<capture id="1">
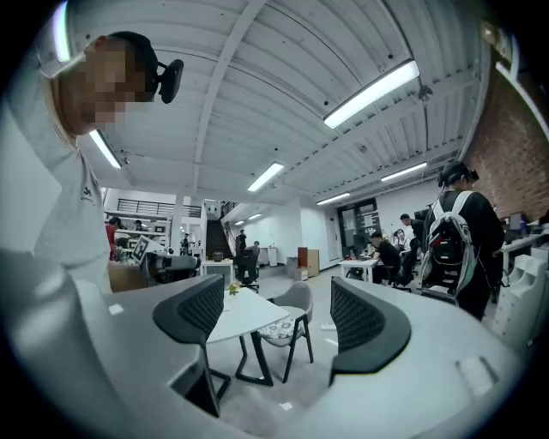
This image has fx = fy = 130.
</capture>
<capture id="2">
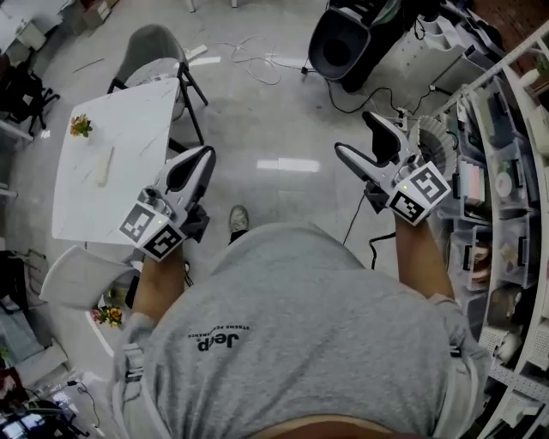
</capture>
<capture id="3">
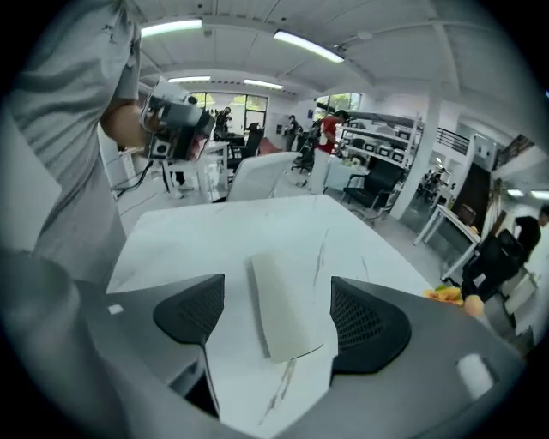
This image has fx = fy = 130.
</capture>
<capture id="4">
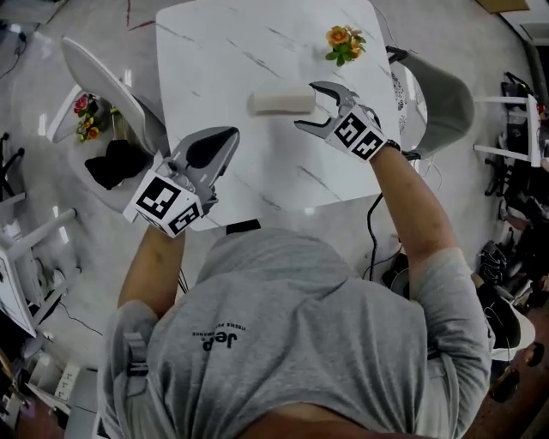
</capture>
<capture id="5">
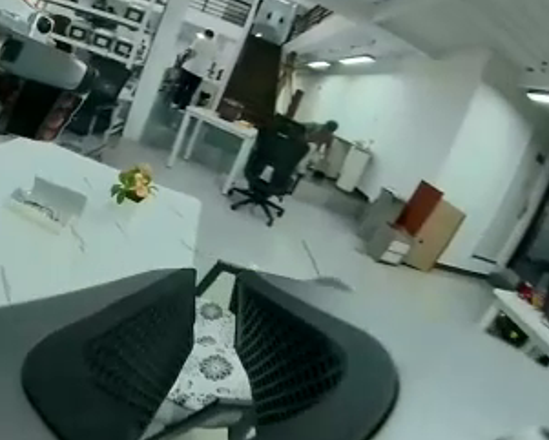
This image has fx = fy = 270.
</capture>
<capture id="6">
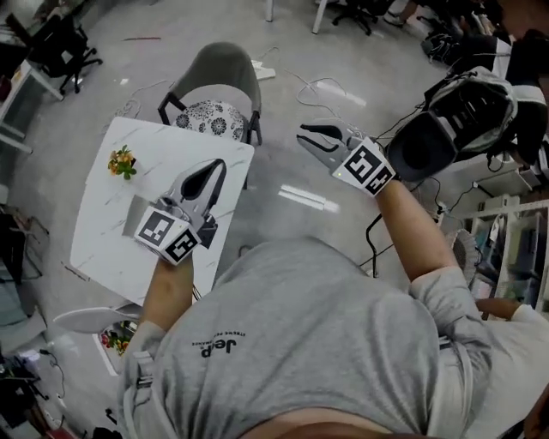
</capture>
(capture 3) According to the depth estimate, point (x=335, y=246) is 0.32 m from the camera.
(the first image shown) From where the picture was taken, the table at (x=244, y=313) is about 0.73 m away.
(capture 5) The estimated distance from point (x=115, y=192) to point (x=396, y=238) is 3.02 m.
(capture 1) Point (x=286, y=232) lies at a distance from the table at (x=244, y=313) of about 4.14 m.
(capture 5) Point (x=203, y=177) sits 3.18 m from the camera.
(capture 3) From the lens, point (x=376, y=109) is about 5.03 m away.
